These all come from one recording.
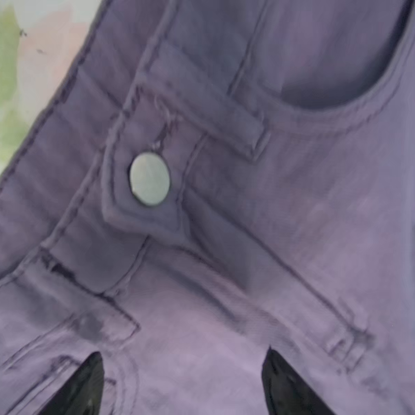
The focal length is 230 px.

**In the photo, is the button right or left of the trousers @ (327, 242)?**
left

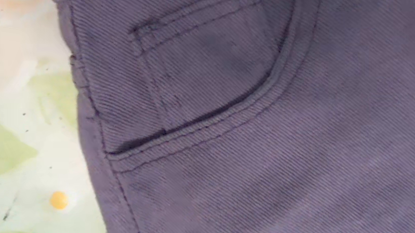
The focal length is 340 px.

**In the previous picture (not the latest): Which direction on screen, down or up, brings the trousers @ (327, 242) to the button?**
up

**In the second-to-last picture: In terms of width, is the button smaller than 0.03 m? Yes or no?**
yes

